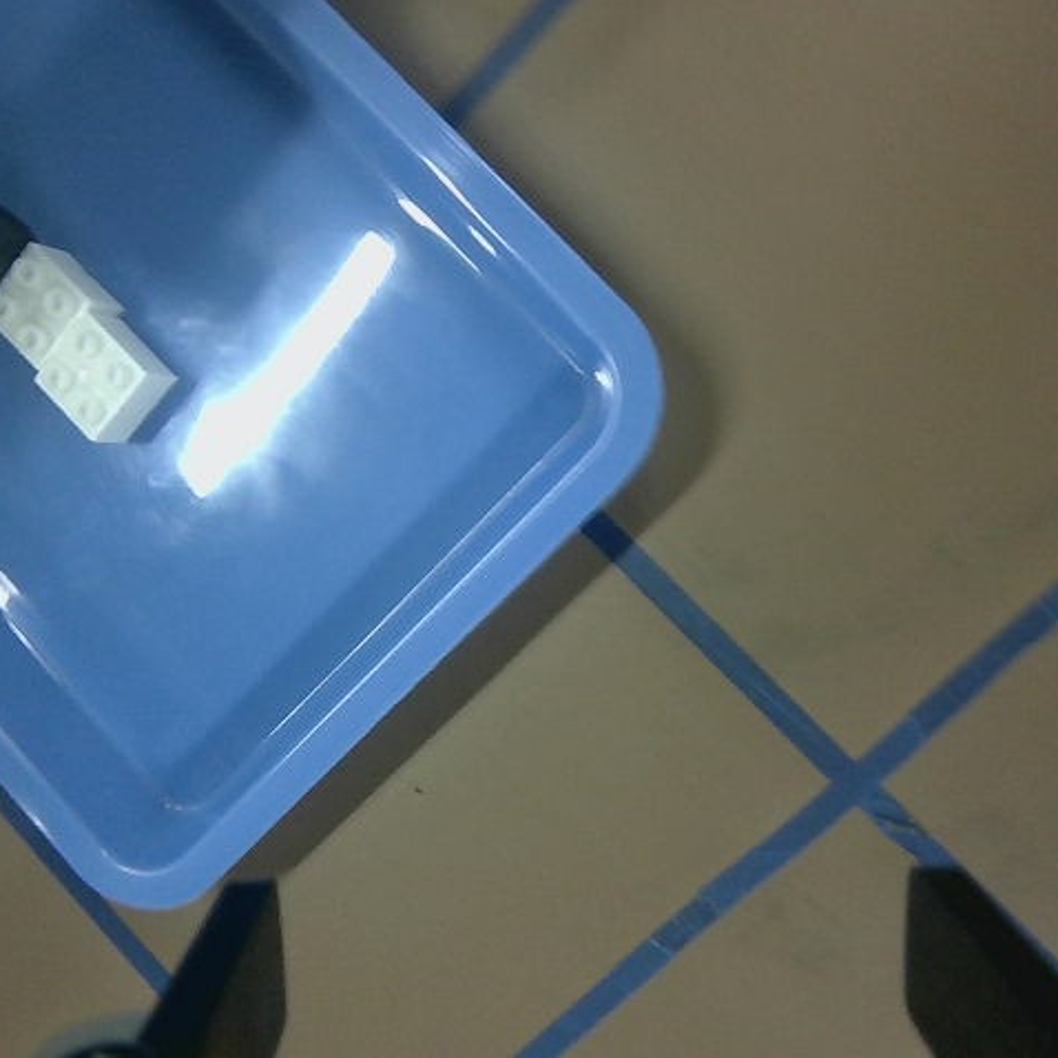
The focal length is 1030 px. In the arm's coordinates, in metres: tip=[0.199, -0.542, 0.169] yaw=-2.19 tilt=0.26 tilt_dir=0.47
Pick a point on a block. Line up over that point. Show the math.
Block: at (105, 381)
Spot straight below the gripper: (675, 707)
Offset right in the image ~ -0.187 m
Offset up in the image ~ 0.111 m
Image right, in the arm's axes = (cos(yaw), sin(yaw)) = (cos(-2.19), sin(-2.19)) = (-0.580, -0.814)
Image up, in the arm's axes = (-sin(yaw), cos(yaw)) = (0.814, -0.580)
Move = offset right * image right + offset up * image up = -0.187 * (-0.580, -0.814) + 0.111 * (0.814, -0.580) = (0.199, 0.088) m
Goal = tip + move = (0.199, -0.542) + (0.199, 0.088) = (0.398, -0.454) m
Distance to move = sqrt(0.199**2 + 0.088**2) = 0.218 m
Lined up already (within 0.02 m)? 0.218 >= 0.02, so no
